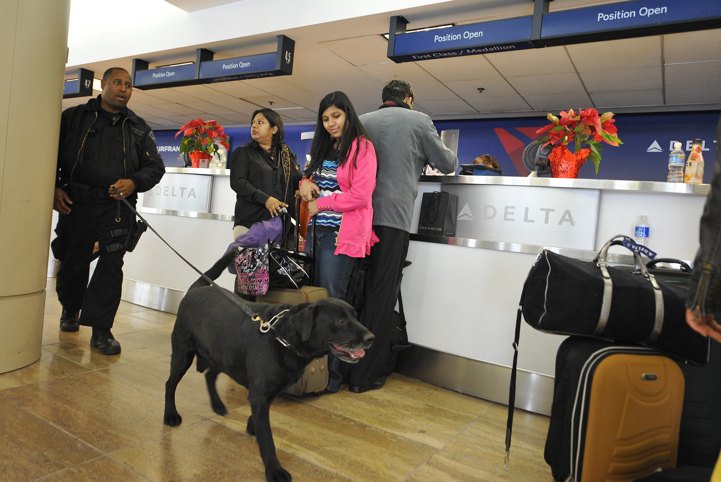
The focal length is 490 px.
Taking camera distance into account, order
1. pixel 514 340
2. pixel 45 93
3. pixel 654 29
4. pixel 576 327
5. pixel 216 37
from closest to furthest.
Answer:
pixel 576 327
pixel 514 340
pixel 45 93
pixel 654 29
pixel 216 37

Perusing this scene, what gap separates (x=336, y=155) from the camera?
2.67 m

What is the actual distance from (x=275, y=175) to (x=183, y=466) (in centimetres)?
190

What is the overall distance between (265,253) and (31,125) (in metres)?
1.40

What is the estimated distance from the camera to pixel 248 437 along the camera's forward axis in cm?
199

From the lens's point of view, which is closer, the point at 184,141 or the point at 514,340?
the point at 514,340

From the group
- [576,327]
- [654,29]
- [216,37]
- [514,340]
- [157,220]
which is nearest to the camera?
[576,327]

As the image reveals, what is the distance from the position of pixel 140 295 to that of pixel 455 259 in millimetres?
3144

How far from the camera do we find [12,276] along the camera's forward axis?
2.54 m

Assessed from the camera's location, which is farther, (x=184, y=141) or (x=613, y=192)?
(x=184, y=141)

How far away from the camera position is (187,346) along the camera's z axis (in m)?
1.99

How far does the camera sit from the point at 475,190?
3.09m

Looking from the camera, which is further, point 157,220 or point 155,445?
point 157,220

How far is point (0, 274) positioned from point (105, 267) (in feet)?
2.05

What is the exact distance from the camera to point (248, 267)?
2.50 meters

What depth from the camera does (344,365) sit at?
2691 mm

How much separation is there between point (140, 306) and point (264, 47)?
3482 millimetres

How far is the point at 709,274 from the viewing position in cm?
71

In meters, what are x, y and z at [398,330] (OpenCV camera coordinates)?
(0.22, 0.52, 2.85)

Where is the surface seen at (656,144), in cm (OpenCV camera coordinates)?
(436, -142, 718)

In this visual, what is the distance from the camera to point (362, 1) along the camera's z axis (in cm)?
484

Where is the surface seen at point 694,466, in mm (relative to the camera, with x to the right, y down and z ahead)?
(1020, 687, 1486)

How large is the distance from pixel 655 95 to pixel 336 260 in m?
5.89
